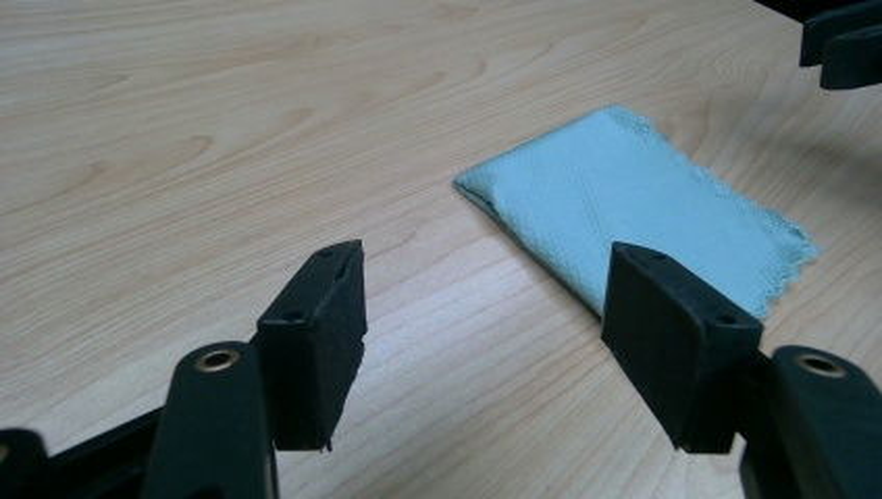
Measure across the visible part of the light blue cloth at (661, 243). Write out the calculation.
Actual size ≈ 12.6 cm
Opposite edges: (524, 145), (764, 317)
Apparent size = √((764 − 524)² + (317 − 145)²) = 295 px
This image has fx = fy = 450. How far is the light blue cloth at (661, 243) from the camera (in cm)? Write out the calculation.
Depth = focal length × actual size / apparent size = 450 × 12.6 / 295 = 19.2 cm
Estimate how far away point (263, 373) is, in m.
0.069
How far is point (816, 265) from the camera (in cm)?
21.2
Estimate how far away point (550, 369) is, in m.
0.157
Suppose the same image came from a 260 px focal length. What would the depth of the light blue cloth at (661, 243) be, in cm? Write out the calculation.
Depth = focal length × actual size / apparent size = 260 × 12.6 / 295 = 11.1 cm
